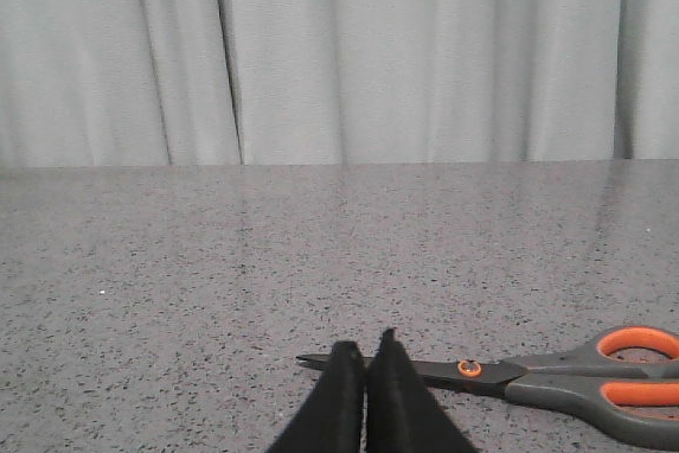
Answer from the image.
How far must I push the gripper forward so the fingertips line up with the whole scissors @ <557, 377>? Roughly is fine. 118 mm.
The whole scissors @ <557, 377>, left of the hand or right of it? Confirmed: right.
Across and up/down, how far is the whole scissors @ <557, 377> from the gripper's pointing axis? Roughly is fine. It's 85 mm to the right and 84 mm down.
